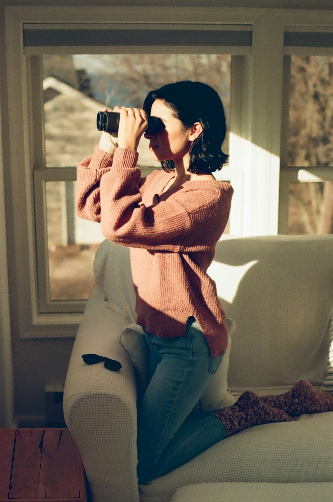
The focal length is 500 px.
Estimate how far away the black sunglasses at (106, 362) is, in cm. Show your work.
Edge pixels: (81, 356), (122, 367)
Real size ≈ 12.9 cm
Size in pixels = sqrt((122 - 81)^2 + (367 - 356)^2) = 42 px
Depth = focal length * real size / size in pixels = 500 * 12.9 / 42 = 153.6 cm
